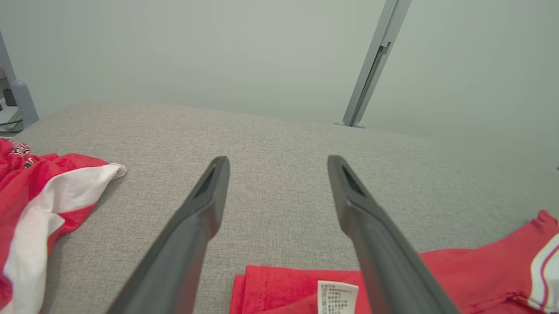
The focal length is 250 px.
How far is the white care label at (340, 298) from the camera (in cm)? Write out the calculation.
Physical size ≈ 2.5 cm
Edges: (317, 298), (356, 298)
Apparent size = 356 − 317 = 39 px
Depth = focal length × physical size ÷ apparent size = 250 × 2.5 ÷ 39 = 16.0 cm
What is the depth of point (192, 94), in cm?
69.4
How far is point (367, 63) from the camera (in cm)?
69.7
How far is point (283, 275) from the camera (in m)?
0.19
